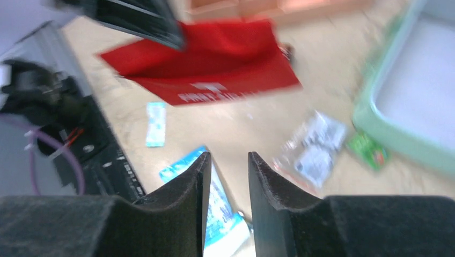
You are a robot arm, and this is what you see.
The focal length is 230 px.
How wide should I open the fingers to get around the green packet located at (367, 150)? Approx. 3.3 cm.
